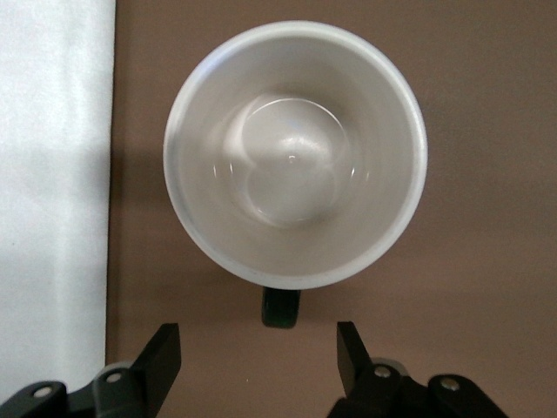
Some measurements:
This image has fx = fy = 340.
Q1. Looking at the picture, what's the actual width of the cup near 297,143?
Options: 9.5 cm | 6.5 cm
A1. 9.5 cm

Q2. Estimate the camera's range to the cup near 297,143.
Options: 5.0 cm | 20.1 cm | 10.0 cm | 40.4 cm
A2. 20.1 cm

